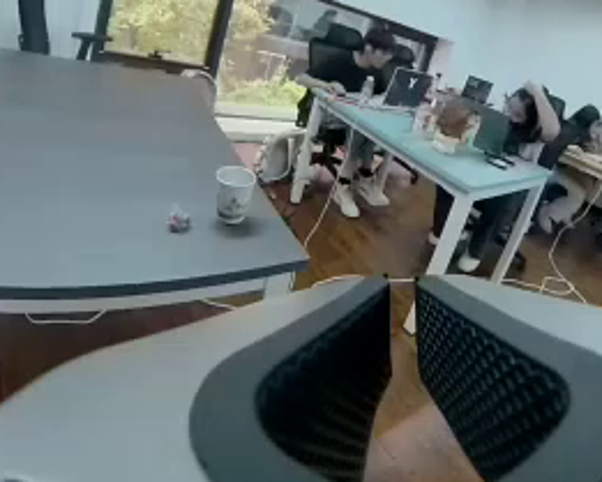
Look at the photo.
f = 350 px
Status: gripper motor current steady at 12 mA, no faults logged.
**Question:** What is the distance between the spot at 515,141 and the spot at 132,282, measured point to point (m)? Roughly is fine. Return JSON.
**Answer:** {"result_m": 1.9}

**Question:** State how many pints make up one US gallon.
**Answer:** One US gallon is made up of eight US pints.

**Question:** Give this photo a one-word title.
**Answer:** Office

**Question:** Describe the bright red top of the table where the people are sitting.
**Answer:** It's light blue-green, not red.

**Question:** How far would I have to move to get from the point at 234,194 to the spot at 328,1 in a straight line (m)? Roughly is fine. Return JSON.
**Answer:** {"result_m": 2.7}

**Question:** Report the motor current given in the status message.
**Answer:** The gripper motor current is 12 mA.

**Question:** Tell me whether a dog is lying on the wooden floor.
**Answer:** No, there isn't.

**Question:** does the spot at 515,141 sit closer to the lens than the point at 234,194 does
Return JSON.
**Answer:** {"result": false}

